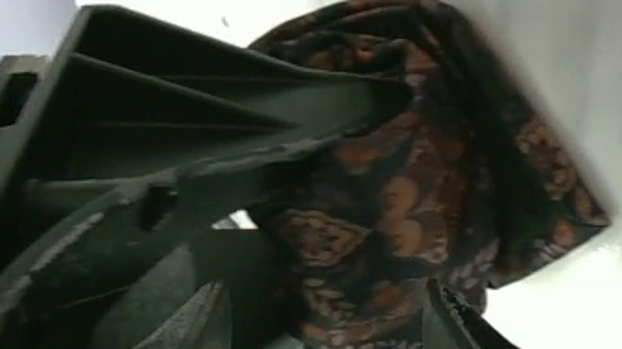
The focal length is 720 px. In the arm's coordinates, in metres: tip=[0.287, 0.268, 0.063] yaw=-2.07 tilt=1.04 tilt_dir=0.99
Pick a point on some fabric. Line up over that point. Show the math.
Fabric: pixel (464, 192)
Going straight down, the gripper lands at: (461, 234)
Offset right in the image: about -0.006 m
Offset up in the image: about 0.005 m
Image right, in the arm's axes = (cos(yaw), sin(yaw)) = (cos(-2.07), sin(-2.07)) = (-0.479, -0.878)
Image up, in the arm's axes = (-sin(yaw), cos(yaw)) = (0.878, -0.479)
Move = offset right * image right + offset up * image up = -0.006 * (-0.479, -0.878) + 0.005 * (0.878, -0.479) = (0.007, 0.003) m
Target = tip + move = (0.287, 0.268) + (0.007, 0.003) = (0.294, 0.271) m
Length of the move = sqrt(0.007^2 + 0.003^2) = 0.008 m
Lined up before moving (within 0.02 m)? 0.008 < 0.02, so yes
